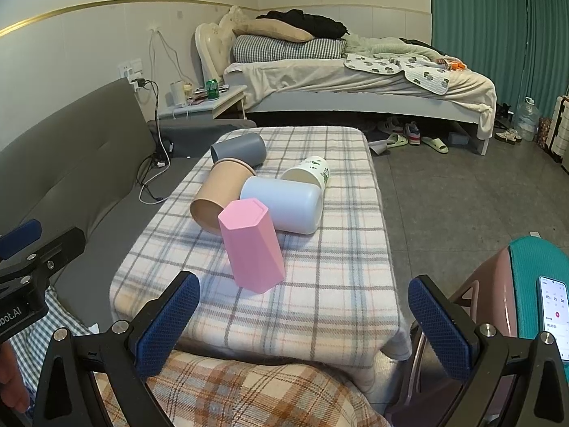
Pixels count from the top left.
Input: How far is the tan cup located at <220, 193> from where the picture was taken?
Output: About 32.7 centimeters.
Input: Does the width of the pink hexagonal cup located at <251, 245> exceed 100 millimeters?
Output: No.
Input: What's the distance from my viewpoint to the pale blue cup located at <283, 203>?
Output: It's about 32.2 centimeters away.
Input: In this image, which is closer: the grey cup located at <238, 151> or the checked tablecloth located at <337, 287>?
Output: Looks like the checked tablecloth.
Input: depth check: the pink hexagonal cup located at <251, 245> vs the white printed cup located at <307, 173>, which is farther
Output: The white printed cup, it's more distant.
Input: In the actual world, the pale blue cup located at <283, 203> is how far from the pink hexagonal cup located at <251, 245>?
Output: Close to 9.1 centimeters.
